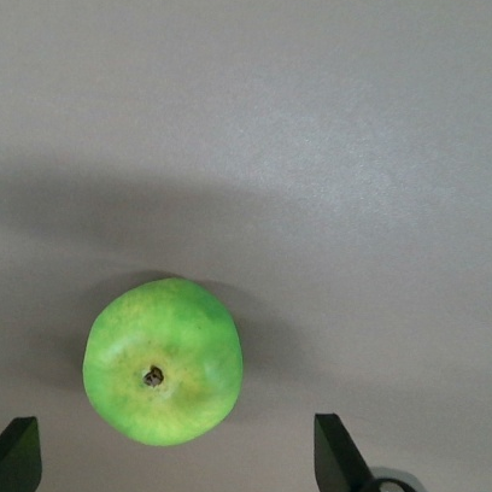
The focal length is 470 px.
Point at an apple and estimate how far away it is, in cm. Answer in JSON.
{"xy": [163, 355], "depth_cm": 19.7}
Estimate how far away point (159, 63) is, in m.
0.243
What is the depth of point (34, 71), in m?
0.246
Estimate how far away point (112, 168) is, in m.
0.252
